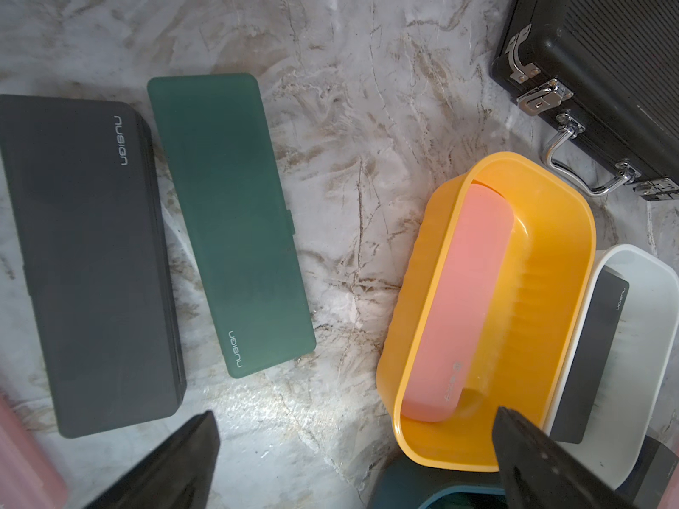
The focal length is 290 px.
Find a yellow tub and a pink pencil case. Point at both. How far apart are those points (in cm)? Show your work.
Yellow tub: pixel (551, 246), depth ~ 29.5 cm
Pink pencil case: pixel (458, 313), depth ~ 27.2 cm
Difference in the image plane ~ 12.2 cm
Depth difference = 29.5 - 27.2 = 2.3 cm
Straight-line distance = sqrt(difference in the image plane**2 + depth difference**2) = sqrt(12.2**2 + 2.3**2) = 12.4 cm
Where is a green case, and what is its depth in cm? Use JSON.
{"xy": [209, 110], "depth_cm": 19.0}
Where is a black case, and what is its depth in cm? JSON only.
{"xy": [76, 147], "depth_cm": 16.8}
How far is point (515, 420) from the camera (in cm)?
8.4
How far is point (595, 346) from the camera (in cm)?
33.8
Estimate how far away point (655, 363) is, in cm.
33.0
